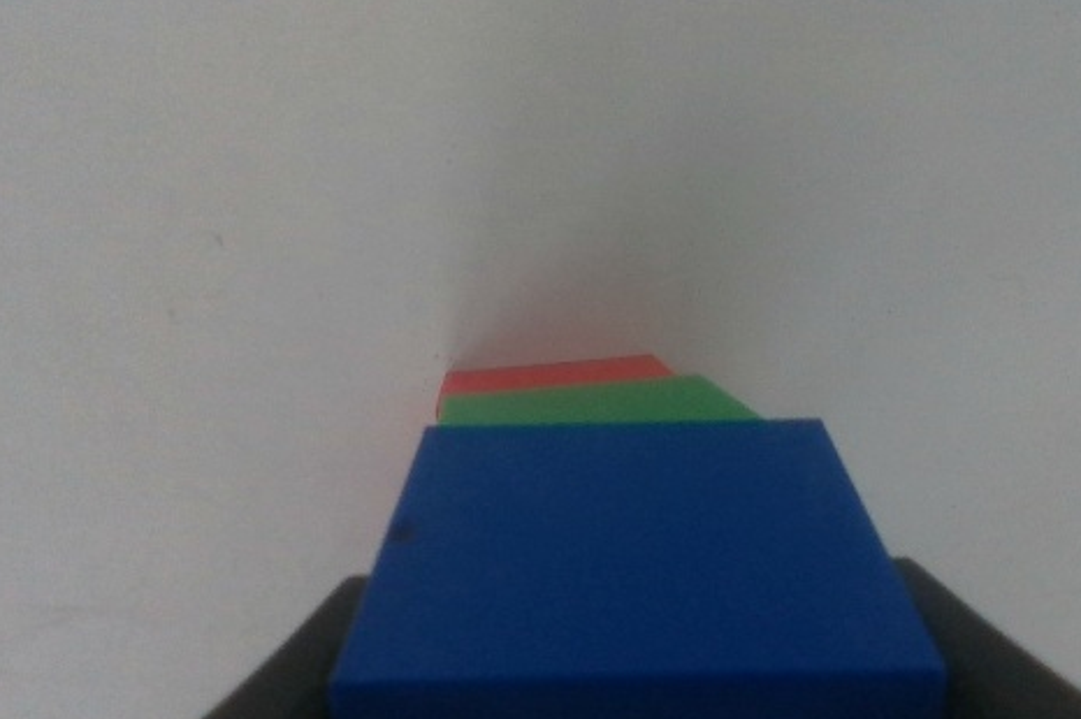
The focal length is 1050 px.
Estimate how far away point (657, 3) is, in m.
0.241
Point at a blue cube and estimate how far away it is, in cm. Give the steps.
Location: (636, 638)
Opposite edges: (360, 611), (915, 611)
Apparent span = 915 - 360 = 555 px
Real span ≈ 5.5 cm
Distance = focal length · real span / apparent span = 1050 · 5.5 / 555 = 10.4 cm
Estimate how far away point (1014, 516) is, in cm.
26.9
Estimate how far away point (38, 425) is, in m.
0.231
